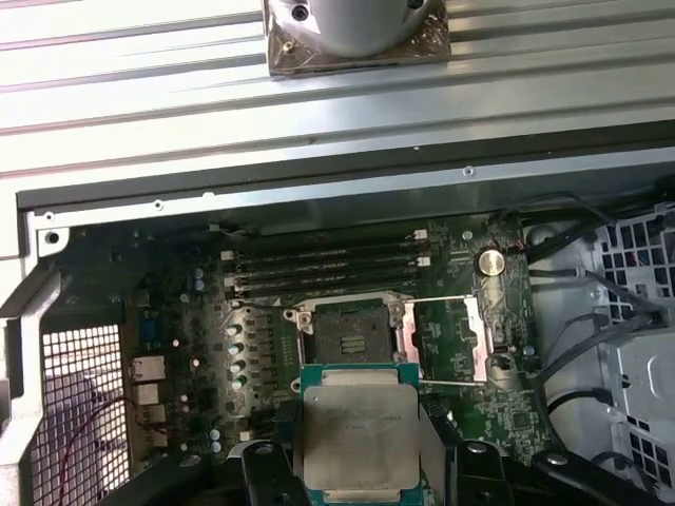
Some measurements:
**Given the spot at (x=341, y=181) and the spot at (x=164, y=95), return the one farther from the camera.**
The spot at (x=164, y=95) sits farther back.

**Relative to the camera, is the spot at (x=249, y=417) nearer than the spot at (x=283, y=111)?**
Yes.

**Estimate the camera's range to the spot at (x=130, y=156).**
Close to 36.7 cm.

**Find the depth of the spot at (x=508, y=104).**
I'd say 35.8 cm.

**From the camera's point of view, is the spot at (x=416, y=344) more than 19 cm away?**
Yes.

